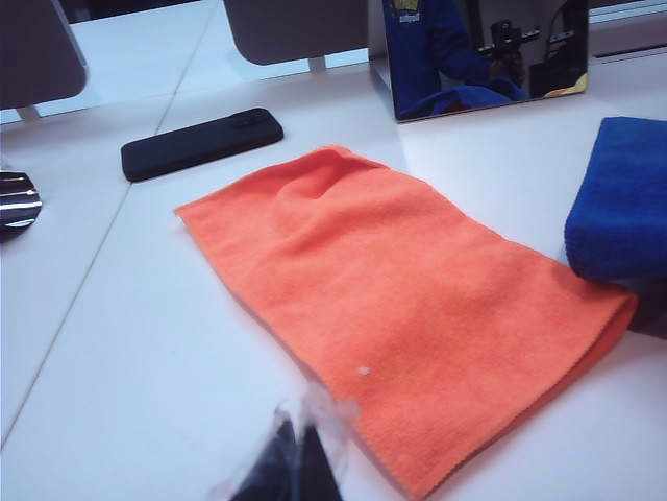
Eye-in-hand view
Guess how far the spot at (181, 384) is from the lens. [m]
~0.256 m.

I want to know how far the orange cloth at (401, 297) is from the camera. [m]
~0.256 m.

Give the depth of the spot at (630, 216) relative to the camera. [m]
~0.231 m.

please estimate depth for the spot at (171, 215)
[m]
~0.399 m.

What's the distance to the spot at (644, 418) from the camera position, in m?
~0.207 m.

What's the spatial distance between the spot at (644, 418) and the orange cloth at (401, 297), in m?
~0.121 m.

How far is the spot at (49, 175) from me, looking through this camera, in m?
~0.496 m.

